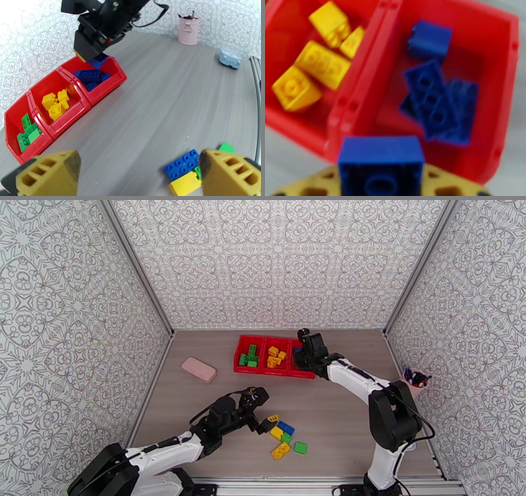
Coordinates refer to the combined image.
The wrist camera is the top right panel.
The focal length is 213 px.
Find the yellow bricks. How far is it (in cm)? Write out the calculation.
Position in the image: (323, 60)
Edges: (314, 78), (330, 49)
Size in the image = sqrt((330 - 314)**2 + (78 - 49)**2) = 33 px
True size ~ 3.7 cm
Depth = focal length * true size / size in the image = 213 * 3.7 / 33 = 23.9 cm
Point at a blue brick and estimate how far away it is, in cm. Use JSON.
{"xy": [380, 177], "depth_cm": 6.8}
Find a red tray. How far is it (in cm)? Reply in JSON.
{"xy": [514, 46], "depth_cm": 15.2}
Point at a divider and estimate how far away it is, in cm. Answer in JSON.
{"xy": [361, 81], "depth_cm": 15.5}
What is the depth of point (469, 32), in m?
0.203
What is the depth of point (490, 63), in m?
0.198
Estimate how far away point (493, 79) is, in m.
0.176
